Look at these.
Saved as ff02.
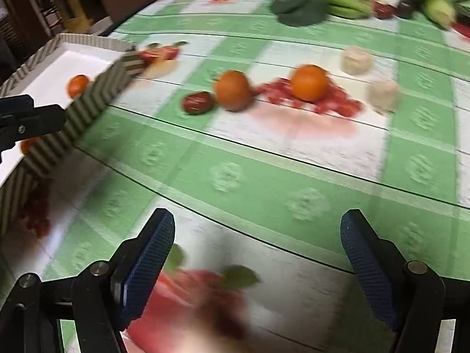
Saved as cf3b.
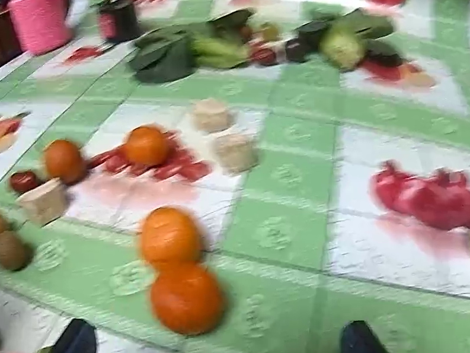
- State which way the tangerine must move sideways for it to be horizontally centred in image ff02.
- left
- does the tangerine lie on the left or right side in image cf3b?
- left
